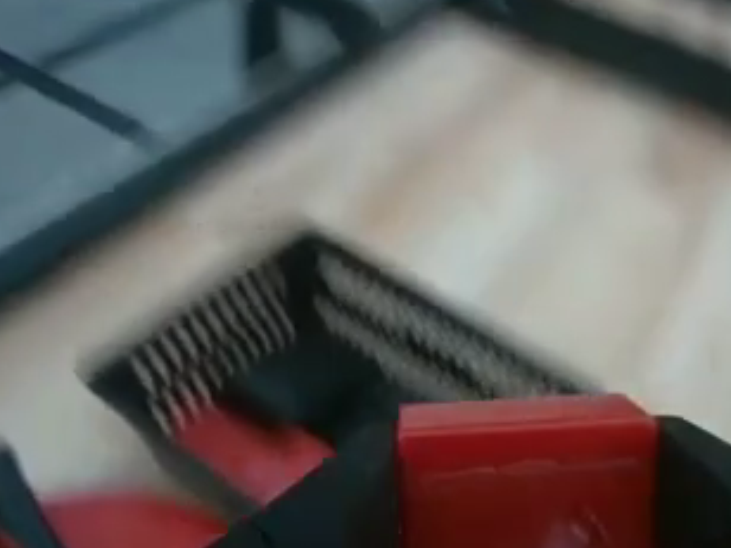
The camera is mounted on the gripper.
Please report the distance between the lens and the surface at 131,67. I need it in mm. Roughly is fine.
2145mm
Determine whether the surface at 86,29 or the surface at 620,463 is closer to the camera.
The surface at 620,463
Compared with the surface at 459,411, is the surface at 96,544 closer to the camera? Write 1 for yes and 0 for no.
0
Compute the depth of the surface at 39,402 in camera coordinates. I need it in mm. Roughly is fine.
318mm
